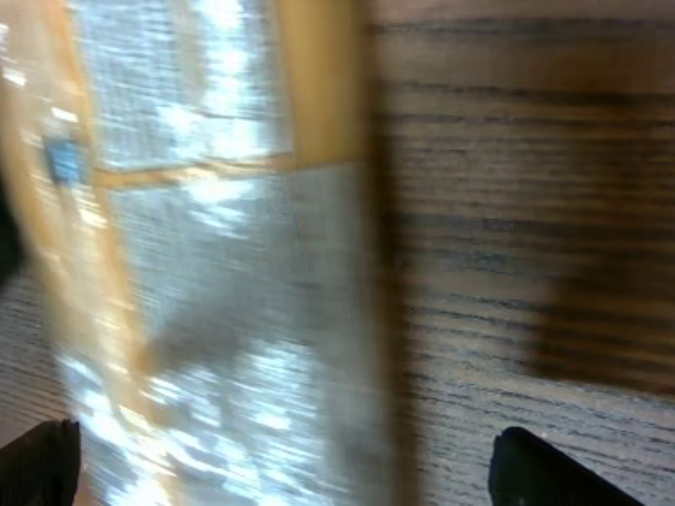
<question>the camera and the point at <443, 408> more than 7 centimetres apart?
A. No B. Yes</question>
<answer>B.</answer>
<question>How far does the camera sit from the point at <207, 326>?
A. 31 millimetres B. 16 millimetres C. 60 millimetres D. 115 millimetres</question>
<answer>D.</answer>
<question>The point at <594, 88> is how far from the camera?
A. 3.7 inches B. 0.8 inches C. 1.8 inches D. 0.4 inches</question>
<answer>A.</answer>
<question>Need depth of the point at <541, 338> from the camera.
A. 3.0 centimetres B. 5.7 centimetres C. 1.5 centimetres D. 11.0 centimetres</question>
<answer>D.</answer>
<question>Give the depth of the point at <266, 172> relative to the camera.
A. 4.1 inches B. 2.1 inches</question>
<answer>A.</answer>
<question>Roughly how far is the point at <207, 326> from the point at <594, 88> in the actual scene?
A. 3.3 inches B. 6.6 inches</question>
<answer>A.</answer>
